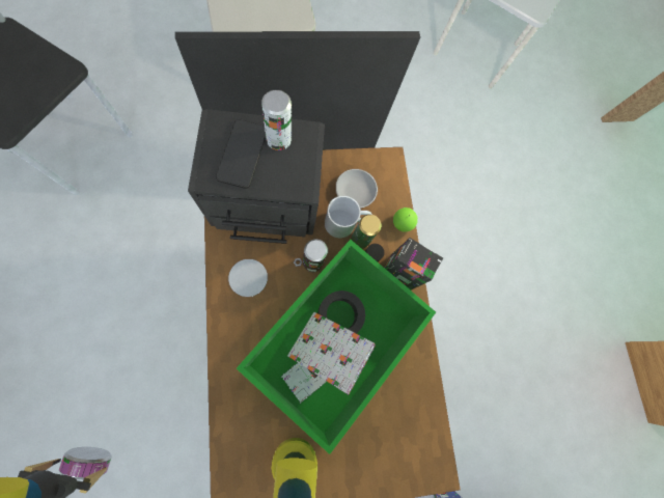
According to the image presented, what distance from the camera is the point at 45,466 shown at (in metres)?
0.69

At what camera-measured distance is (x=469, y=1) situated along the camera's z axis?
2217mm

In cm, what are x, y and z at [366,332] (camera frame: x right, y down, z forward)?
(8.8, 21.2, 94.3)

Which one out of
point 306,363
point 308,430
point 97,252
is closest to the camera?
point 308,430

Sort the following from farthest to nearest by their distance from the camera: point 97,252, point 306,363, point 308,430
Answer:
point 97,252 > point 306,363 > point 308,430

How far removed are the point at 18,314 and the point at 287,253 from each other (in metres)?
1.42

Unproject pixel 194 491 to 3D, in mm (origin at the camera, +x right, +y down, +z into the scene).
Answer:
(-560, 987, 1515)

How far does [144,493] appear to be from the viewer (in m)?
1.50

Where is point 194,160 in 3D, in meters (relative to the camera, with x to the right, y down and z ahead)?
(-0.286, -0.184, 0.773)

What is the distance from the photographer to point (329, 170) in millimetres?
1050

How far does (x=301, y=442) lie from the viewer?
32.94 inches

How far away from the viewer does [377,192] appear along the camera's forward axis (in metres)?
1.02

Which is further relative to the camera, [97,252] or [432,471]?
[97,252]

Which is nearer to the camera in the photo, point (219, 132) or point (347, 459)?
point (219, 132)

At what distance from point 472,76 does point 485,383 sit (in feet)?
5.61

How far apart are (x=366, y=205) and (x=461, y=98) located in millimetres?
1509

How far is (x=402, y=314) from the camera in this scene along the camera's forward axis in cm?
96.4

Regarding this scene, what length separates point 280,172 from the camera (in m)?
0.79

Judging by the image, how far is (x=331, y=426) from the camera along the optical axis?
862mm

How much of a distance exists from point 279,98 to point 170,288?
1.30 m

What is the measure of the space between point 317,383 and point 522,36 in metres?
2.38

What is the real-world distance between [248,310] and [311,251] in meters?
0.23
